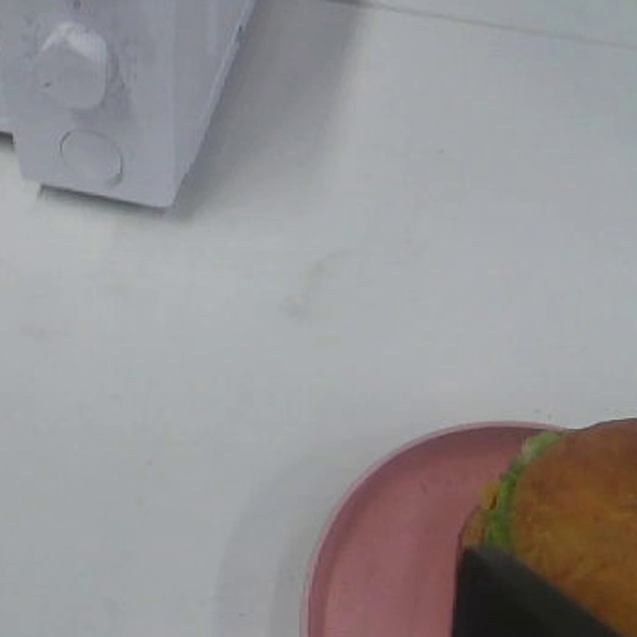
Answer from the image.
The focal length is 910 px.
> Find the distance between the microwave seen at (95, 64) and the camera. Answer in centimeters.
Roughly 43.1 centimeters.
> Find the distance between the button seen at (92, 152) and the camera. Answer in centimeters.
Roughly 49.9 centimeters.
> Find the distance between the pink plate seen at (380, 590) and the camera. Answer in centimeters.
Roughly 39.8 centimeters.
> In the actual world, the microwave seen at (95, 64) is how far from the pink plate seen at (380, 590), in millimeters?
Roughly 274 millimeters.
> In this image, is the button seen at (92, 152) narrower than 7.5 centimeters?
Yes.
